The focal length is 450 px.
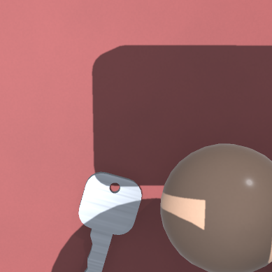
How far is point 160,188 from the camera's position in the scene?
171 millimetres

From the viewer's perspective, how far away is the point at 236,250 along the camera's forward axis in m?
0.133

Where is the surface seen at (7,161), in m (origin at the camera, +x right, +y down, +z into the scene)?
(-0.048, 0.010, 0.164)

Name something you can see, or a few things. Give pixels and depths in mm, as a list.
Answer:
- ball [228,209]: 131 mm
- key [103,223]: 167 mm

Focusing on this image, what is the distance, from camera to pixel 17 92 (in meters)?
0.162

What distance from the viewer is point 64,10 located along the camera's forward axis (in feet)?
0.529

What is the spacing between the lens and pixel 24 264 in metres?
0.168

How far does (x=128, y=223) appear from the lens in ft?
0.550

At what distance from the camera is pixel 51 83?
6.42 inches

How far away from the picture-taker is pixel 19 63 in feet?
0.529

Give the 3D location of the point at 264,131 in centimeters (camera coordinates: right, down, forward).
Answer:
(4.8, -0.2, 17.4)
